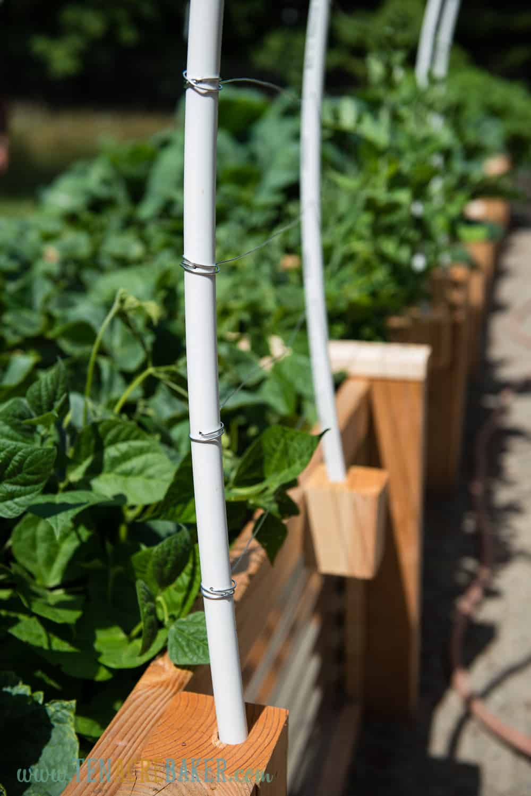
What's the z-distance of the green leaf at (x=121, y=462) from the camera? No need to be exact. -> About 1.00 m.
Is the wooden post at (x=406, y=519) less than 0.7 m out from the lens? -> No
